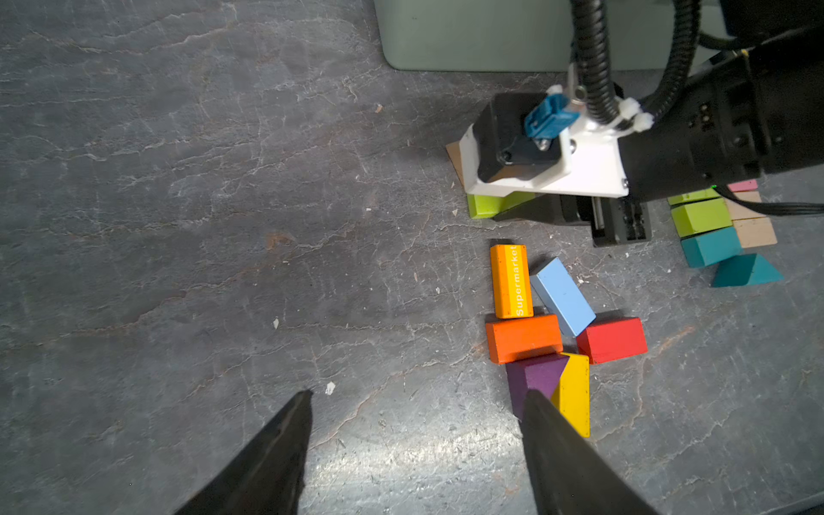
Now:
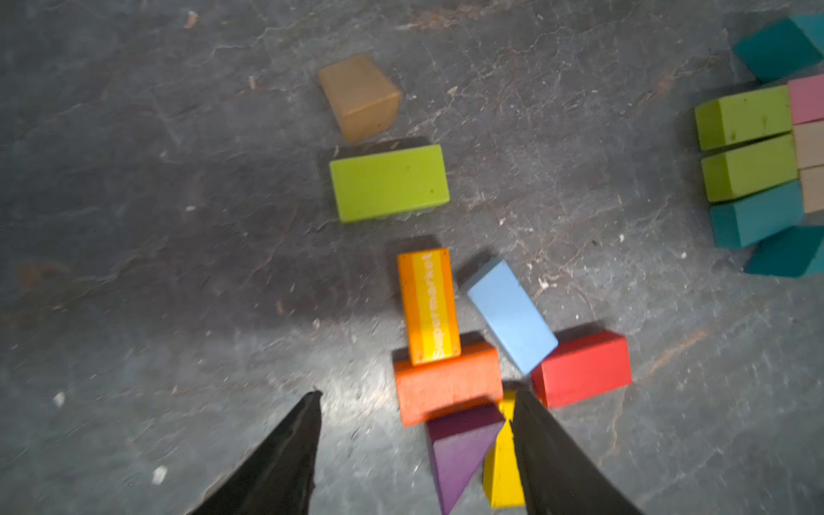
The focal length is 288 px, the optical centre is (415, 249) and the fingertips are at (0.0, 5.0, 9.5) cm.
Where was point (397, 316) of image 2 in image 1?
[488, 291]
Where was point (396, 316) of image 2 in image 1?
[488, 290]
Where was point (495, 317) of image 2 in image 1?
[554, 292]
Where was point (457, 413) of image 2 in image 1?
[533, 357]
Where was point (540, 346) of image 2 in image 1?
[585, 315]
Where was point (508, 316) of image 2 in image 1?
[562, 294]
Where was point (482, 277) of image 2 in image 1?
[543, 267]
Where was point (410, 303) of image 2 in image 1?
[503, 275]
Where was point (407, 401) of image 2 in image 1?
[498, 345]
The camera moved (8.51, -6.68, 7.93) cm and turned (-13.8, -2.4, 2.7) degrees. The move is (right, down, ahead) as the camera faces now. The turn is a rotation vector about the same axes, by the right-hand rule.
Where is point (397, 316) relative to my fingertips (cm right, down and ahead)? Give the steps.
In image 1: (488, 291)
Lens distortion: small
Corrected for the turn = (488, 291) rotated by (13.8, 2.4, -2.7) degrees = (501, 218)
Shift in x = 501 - 397 = 104 px
Pixels from centre = 501 - 415 = 86 px
Depth = (focal length * move right - pixels from centre * move ahead) / shift = (288 * 8.51 - 86 * 7.93) / 104 = (2450.88 - 681.98) / 104 = 1768.9 / 104 = 17.0 cm
Right of the camera ~ -1.1 cm
Down from the camera ~ 3.7 cm
From the fingertips = (right, down, depth) - fingertips = (-1.1, 3.7, 17.0) - (0.0, 5.0, 9.5) = (-1.1, -1.3, 7.5) cm
Between the fingers? no
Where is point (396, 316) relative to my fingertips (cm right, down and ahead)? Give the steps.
In image 1: (488, 290)
Lens distortion: small
Corrected for the turn = (488, 290) rotated by (13.8, 2.4, -2.7) degrees = (501, 217)
Shift in x = 501 - 396 = 105 px
Pixels from centre = 501 - 415 = 86 px
Depth = (focal length * move right - pixels from centre * move ahead) / shift = (288 * 8.51 - 86 * 7.93) / 105 = (2450.88 - 681.98) / 105 = 1768.9 / 105 = 16.8 cm
Right of the camera ~ -1.1 cm
Down from the camera ~ 3.7 cm
From the fingertips = (right, down, depth) - fingertips = (-1.1, 3.7, 16.8) - (0.0, 5.0, 9.5) = (-1.1, -1.3, 7.3) cm
Between the fingers? no
